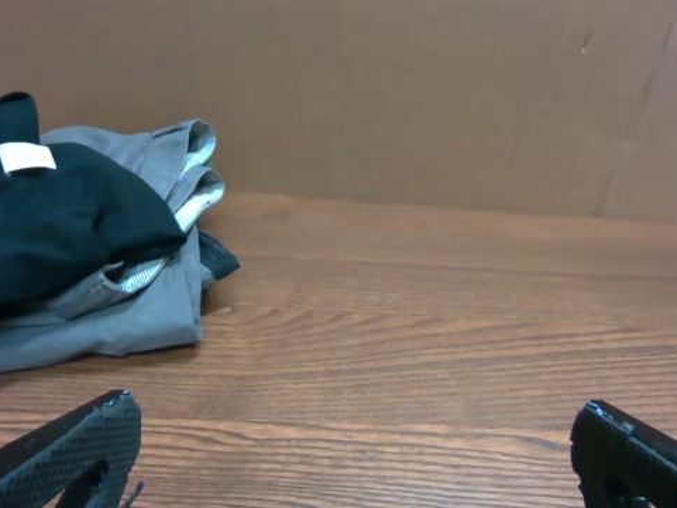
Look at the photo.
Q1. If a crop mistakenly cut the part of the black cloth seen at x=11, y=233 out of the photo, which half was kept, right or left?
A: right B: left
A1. A: right

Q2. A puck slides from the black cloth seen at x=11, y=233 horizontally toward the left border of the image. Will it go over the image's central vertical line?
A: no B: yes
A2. A: no

